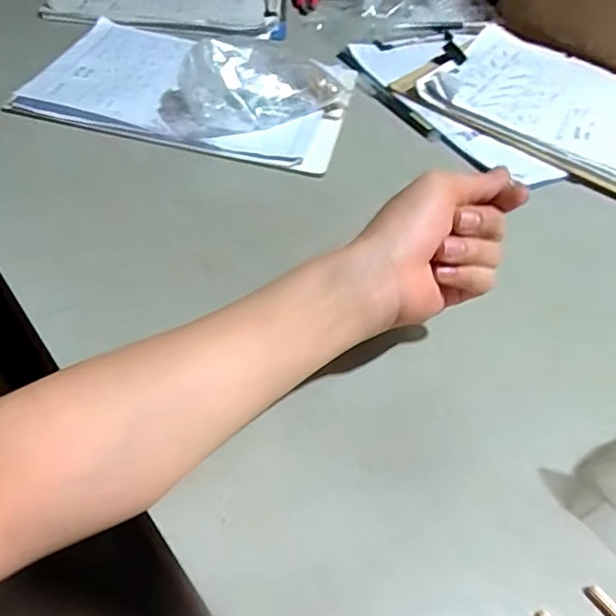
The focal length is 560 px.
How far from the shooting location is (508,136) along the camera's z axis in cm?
59.9

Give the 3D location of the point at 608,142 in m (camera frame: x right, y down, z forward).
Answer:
(0.304, -0.167, 0.616)

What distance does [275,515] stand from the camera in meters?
0.31

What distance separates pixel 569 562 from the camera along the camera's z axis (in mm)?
310

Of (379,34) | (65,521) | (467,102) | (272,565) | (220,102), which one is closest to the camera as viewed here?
(65,521)

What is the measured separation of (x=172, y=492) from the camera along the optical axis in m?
0.30

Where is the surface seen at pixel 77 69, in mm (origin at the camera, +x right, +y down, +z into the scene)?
(-251, -256, 607)

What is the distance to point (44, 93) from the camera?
0.55 metres

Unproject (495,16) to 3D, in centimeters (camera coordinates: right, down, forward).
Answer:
(23.9, -37.4, 77.8)

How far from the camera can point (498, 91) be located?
0.65 m

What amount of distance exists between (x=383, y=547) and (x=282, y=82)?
0.43 m

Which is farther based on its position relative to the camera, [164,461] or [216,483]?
[216,483]

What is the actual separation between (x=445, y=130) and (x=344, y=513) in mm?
435

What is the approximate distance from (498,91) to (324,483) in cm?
50.9

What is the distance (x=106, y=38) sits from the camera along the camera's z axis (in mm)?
664

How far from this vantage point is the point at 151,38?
0.69 meters

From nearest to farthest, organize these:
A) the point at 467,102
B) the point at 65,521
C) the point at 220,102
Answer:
the point at 65,521 < the point at 220,102 < the point at 467,102

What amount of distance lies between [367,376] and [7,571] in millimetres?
236

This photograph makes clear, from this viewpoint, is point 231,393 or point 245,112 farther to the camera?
point 245,112

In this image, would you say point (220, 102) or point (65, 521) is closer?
point (65, 521)

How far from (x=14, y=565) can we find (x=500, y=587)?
0.25 meters

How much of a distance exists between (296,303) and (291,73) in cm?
35.1

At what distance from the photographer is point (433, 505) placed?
0.32 metres
